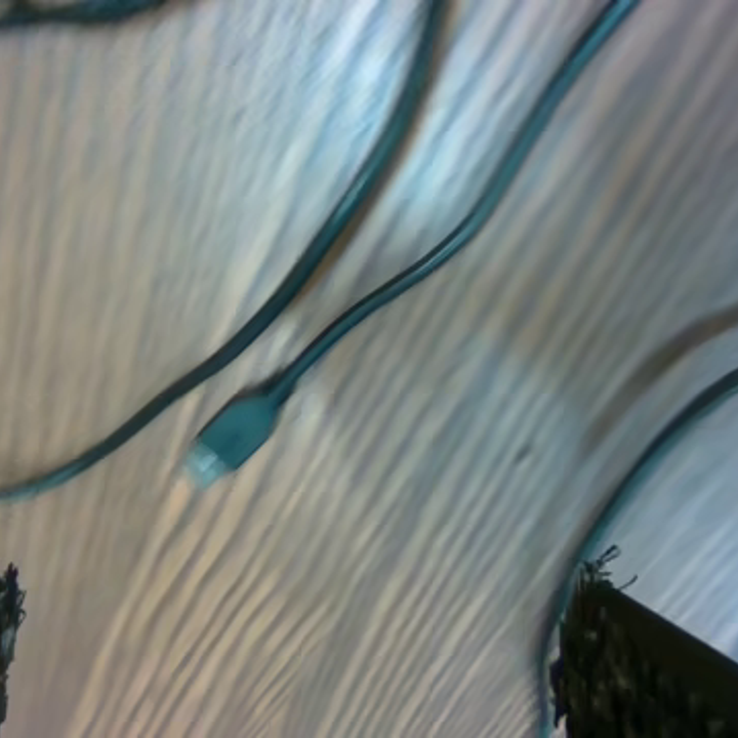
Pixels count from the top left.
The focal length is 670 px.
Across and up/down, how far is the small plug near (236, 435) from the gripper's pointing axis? left 1.9 cm, then down 3.5 cm
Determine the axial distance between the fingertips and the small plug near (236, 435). approx. 10.8 cm
